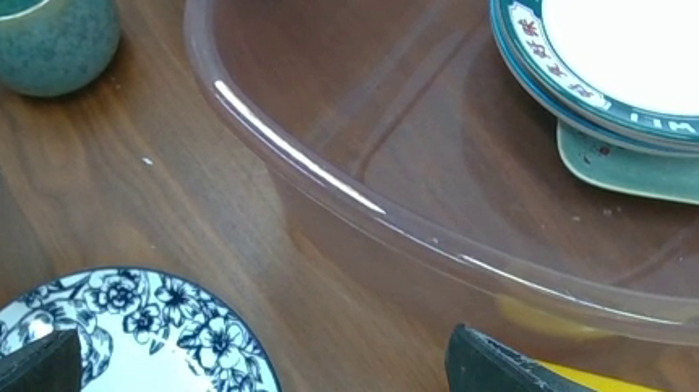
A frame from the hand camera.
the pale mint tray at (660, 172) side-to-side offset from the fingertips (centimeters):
right: 22
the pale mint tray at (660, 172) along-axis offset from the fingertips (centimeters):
18
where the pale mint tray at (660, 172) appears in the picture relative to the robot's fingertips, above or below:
above
